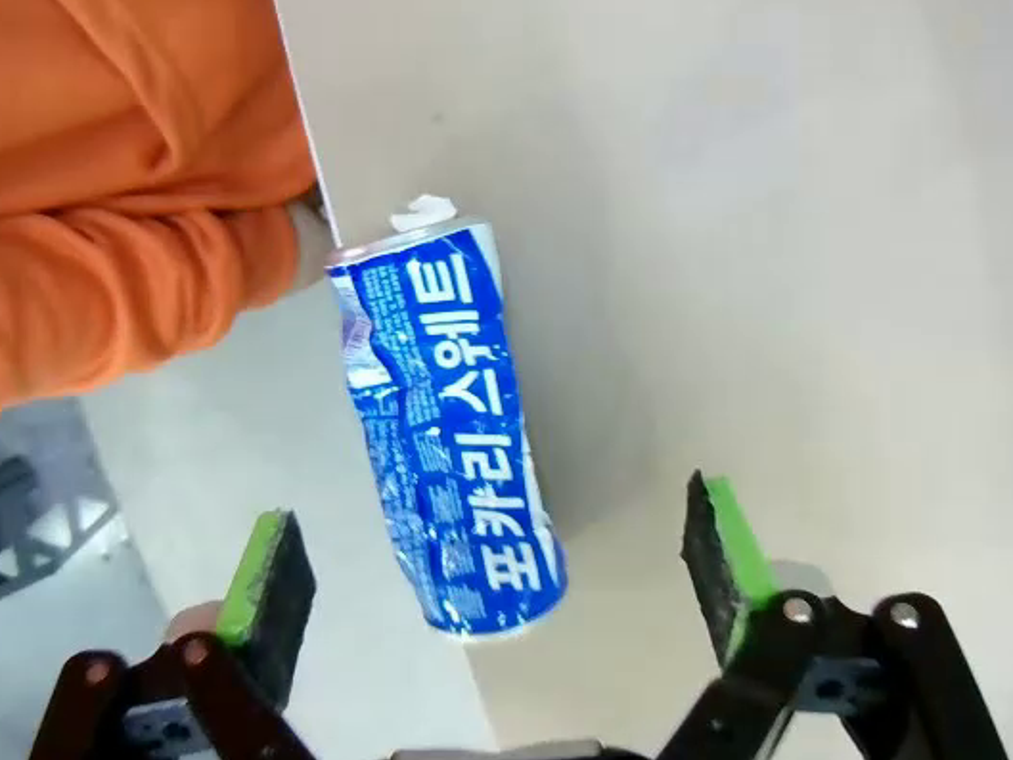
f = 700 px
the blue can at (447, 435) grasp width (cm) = 4.9
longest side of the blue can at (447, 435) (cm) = 14.0
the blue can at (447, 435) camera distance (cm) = 20.2
